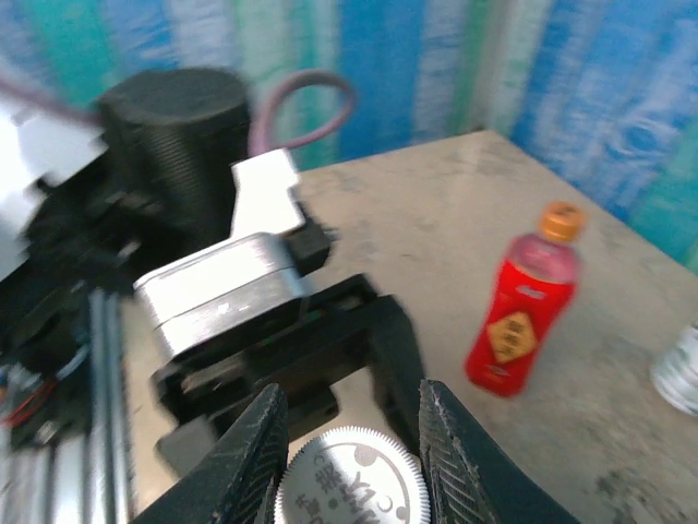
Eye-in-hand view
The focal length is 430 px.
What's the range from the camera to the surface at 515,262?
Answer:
0.336 m.
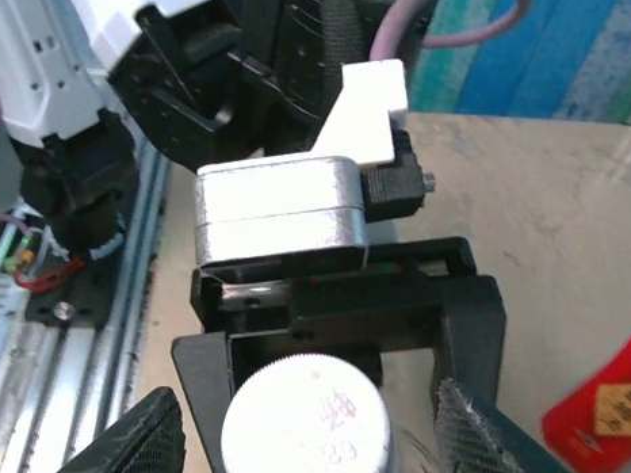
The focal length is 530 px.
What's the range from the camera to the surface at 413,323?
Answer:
0.180 m.
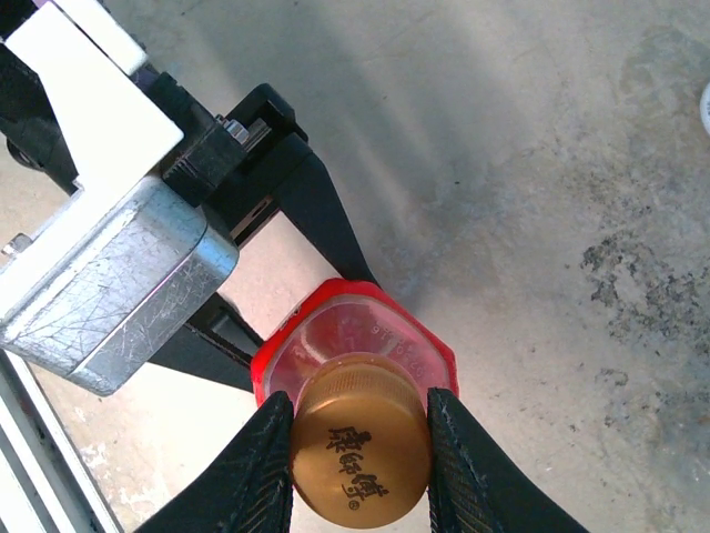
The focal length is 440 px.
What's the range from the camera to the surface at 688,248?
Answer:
0.315 m.
